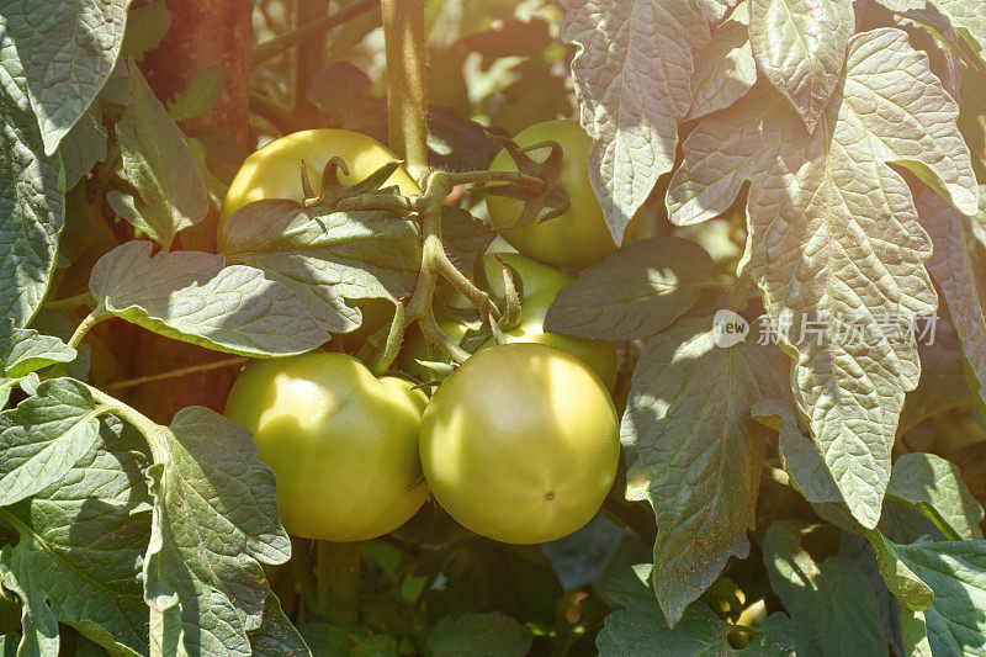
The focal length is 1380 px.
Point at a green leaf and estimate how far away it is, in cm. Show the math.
Location: (696, 450)
Endpoints: (677, 620), (706, 317)
Apparent size = √((706 − 677)² + (620 − 317)²) = 304 px
Real size ≈ 10.2 cm
Depth = focal length × real size / apparent size = 1380 × 10.2 / 304 = 46.3 cm
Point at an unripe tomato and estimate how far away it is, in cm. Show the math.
Location: (528, 324)
Endpoints: (409, 334), (614, 346)
Apparent size = √((614 − 409)² + (346 − 334)²) = 205 px
Real size ≈ 7.3 cm
Depth = focal length × real size / apparent size = 1380 × 7.3 / 205 = 49.1 cm
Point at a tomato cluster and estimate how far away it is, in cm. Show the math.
Location: (477, 417)
Endpoints: (396, 528), (521, 132)
Apparent size = √((521 − 396)² + (528 − 132)²) = 415 px
Real size ≈ 13.2 cm
Depth = focal length × real size / apparent size = 1380 × 13.2 / 415 = 43.9 cm
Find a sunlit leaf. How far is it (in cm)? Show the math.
Location: (838, 237)
Endpoints: (849, 41), (860, 522)
Apparent size = √((860 − 849)² + (522 − 41)²) = 481 px
Real size ≈ 15.5 cm
Depth = focal length × real size / apparent size = 1380 × 15.5 / 481 = 44.5 cm
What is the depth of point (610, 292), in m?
0.489
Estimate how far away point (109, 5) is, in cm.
41.7
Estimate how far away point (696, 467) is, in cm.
45.6
